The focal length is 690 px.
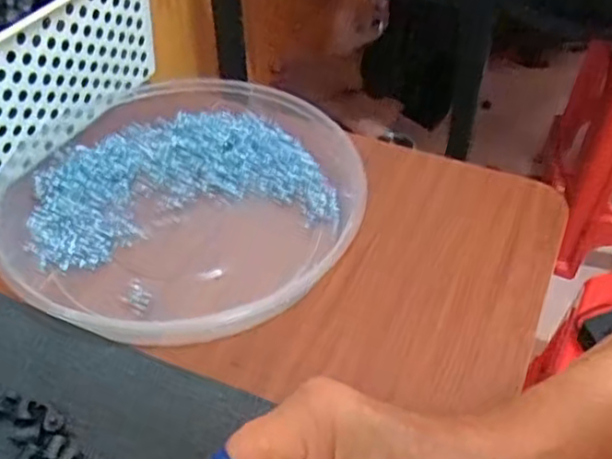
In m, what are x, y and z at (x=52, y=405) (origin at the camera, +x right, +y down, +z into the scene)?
(-0.128, 0.089, 0.349)

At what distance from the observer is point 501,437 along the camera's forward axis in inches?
9.47

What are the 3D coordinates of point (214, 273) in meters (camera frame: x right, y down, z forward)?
(-0.059, 0.028, 0.439)

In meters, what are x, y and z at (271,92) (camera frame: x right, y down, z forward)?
(-0.026, -0.102, 0.511)

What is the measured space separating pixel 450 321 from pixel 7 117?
315 millimetres

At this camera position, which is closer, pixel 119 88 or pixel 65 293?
pixel 65 293

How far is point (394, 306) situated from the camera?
0.418 meters

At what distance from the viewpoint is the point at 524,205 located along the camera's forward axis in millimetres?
479

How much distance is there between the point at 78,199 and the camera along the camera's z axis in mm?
471

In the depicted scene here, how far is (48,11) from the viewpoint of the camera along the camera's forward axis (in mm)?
453

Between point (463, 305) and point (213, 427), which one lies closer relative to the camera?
point (213, 427)

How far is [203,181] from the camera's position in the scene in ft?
1.586

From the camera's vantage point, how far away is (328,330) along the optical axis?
1.322 ft

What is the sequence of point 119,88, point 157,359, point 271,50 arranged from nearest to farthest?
point 157,359, point 119,88, point 271,50

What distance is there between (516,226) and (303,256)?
0.149 meters

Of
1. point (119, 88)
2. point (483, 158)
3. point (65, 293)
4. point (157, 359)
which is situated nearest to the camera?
point (157, 359)

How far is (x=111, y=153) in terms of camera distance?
0.496 meters

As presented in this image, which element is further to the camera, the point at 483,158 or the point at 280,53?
the point at 483,158

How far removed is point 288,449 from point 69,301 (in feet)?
0.760

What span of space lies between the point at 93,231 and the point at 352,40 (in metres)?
0.891

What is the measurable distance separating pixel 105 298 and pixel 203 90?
7.38 inches

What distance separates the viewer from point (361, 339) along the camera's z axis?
0.399m

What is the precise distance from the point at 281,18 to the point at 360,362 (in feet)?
3.083
